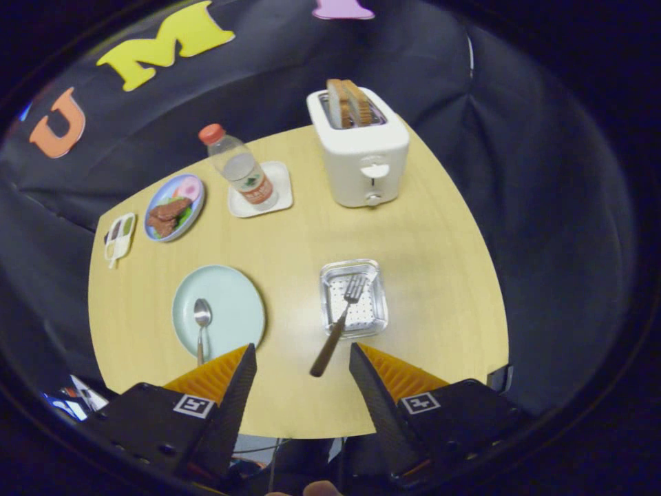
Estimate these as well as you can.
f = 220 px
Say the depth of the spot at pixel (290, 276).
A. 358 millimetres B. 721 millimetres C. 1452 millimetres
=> A. 358 millimetres
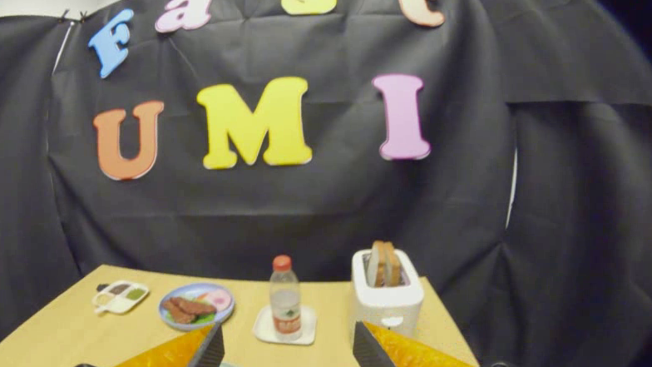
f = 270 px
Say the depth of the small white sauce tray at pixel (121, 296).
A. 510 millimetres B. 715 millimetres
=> A. 510 millimetres
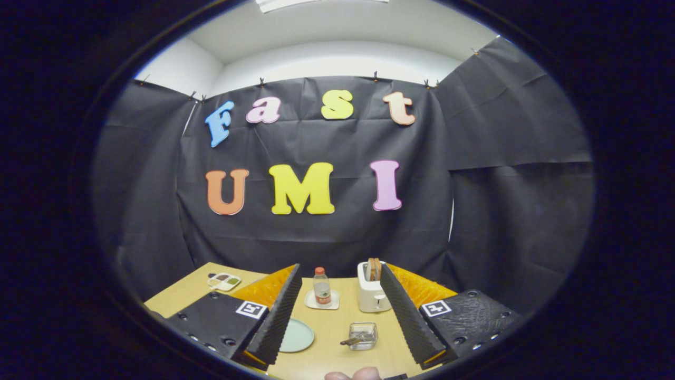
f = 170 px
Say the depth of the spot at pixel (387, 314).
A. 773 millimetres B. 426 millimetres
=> B. 426 millimetres
